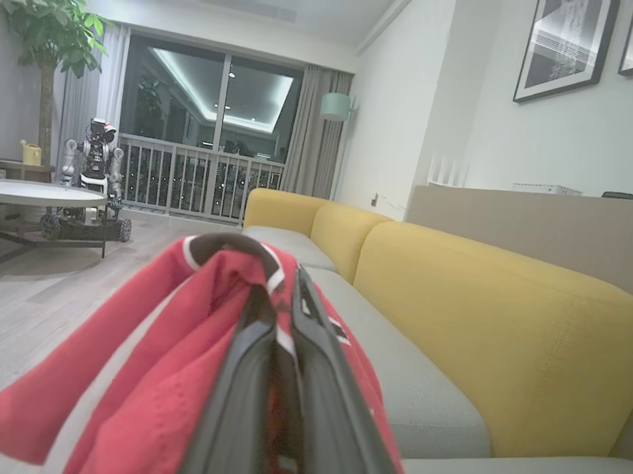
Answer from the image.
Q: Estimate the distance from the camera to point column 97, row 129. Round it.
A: 2.4 m
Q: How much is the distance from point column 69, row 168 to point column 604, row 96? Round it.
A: 3.2 m
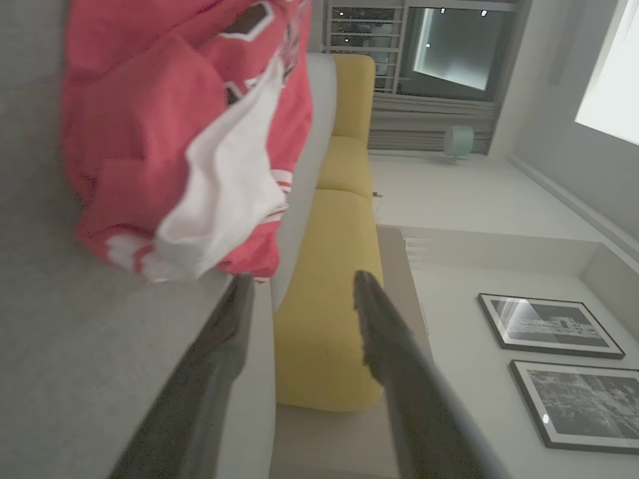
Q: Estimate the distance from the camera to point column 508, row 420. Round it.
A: 1.3 m
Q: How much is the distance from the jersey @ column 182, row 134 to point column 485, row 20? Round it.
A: 4.4 m
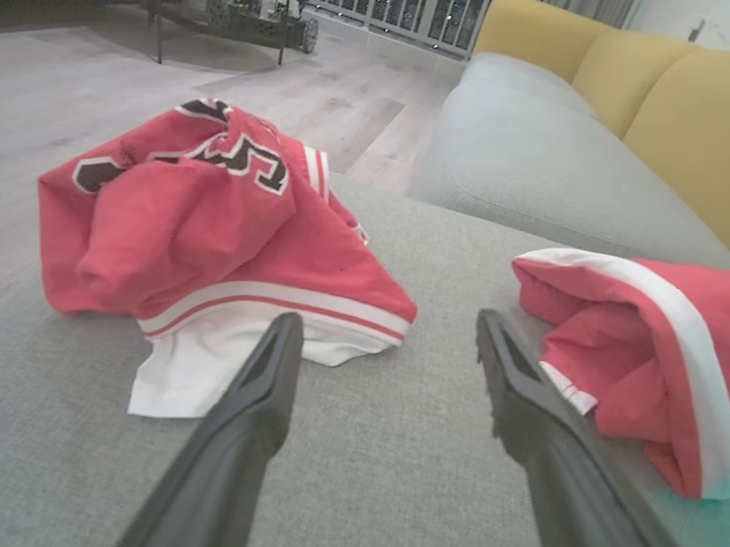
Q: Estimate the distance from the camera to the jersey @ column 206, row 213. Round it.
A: 0.2 m
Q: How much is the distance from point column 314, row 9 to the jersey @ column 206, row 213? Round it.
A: 4.4 m
